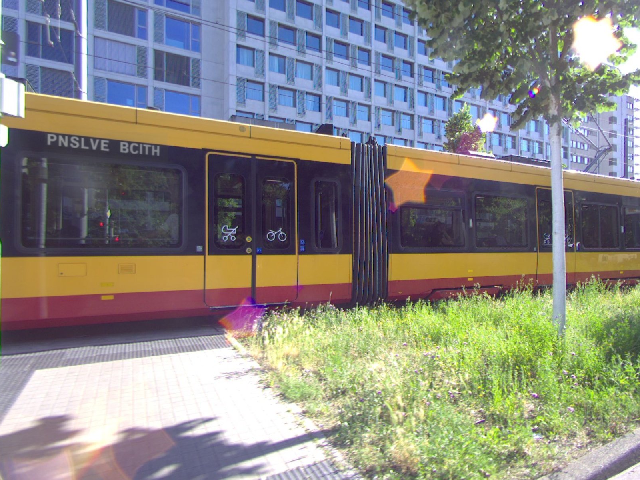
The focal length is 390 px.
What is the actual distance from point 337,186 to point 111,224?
3699 mm

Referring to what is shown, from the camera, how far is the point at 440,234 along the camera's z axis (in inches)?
321

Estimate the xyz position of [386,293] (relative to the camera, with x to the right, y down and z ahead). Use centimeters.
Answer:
(131, 101, 768)

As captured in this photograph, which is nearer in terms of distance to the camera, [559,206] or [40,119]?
[559,206]

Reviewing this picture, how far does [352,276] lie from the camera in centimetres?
726

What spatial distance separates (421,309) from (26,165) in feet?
20.9

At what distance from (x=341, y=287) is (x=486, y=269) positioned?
12.1 feet

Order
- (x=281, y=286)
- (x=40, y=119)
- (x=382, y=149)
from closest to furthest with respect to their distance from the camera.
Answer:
(x=40, y=119), (x=281, y=286), (x=382, y=149)

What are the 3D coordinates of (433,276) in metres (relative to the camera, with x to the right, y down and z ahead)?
(2.38, 0.73, 8.09)

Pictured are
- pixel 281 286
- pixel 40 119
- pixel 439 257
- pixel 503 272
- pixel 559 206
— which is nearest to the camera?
pixel 559 206

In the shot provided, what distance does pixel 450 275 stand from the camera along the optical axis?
8.26 meters

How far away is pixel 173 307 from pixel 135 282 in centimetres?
63

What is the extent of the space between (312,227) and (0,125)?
169 inches

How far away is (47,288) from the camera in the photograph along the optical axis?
5444 mm

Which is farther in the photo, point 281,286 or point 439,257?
point 439,257

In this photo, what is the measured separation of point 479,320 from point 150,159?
19.7ft

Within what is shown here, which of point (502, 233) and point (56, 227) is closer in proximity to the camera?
point (56, 227)

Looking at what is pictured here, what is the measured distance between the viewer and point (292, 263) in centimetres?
680

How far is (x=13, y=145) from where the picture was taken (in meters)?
5.31

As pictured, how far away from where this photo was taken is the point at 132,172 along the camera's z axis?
5834 mm

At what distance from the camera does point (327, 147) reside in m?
7.18

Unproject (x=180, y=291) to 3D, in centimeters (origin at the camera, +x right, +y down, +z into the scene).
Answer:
(-210, 76, 611)

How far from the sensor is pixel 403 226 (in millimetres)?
8126
